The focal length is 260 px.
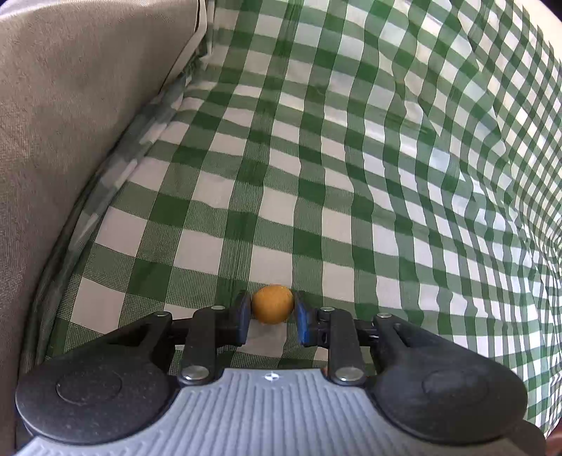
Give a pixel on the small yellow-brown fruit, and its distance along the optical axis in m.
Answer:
[272,304], 0.140 m

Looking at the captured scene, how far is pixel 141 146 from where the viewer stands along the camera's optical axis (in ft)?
0.655

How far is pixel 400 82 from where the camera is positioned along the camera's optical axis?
12.15 inches

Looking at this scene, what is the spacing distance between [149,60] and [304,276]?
215 millimetres

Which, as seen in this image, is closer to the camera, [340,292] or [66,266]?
[66,266]

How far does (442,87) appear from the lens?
1.012ft

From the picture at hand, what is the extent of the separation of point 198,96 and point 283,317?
0.265 m

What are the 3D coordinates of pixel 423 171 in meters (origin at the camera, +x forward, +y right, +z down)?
(0.344, 0.227, -0.095)

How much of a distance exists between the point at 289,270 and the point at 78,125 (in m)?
0.180

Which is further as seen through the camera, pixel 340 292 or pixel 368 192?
pixel 368 192

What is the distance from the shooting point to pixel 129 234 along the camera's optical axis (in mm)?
169

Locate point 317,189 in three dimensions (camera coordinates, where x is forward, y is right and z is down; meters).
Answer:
(0.255, 0.043, -0.044)

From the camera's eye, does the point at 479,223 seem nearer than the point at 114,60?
No

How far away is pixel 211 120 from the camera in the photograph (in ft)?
0.839

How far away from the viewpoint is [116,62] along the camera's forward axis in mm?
117

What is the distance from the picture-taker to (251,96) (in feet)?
0.974

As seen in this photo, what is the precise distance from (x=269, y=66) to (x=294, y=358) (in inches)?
13.69

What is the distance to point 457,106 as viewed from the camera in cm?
32.4

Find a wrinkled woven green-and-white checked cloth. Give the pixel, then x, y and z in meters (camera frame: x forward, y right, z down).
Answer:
[351, 175], at (0.287, 0.089, -0.067)
